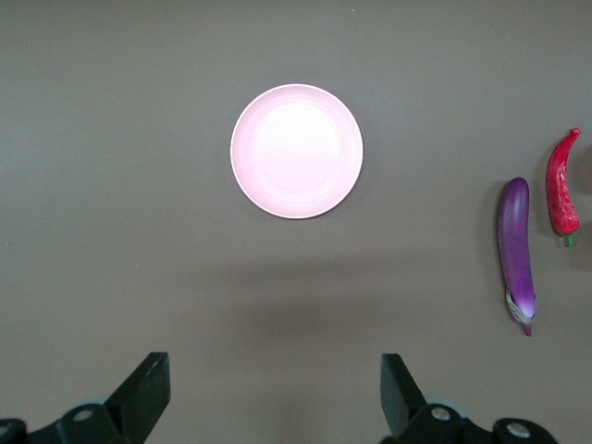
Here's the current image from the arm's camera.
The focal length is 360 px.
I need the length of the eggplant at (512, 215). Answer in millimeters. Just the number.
226
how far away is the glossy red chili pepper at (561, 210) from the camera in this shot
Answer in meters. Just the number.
0.536
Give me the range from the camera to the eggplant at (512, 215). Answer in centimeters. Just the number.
52.8
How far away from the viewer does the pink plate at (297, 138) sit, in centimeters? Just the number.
54.0
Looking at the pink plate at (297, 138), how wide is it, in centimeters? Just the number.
19.3
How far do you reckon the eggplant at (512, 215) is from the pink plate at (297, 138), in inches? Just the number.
13.4
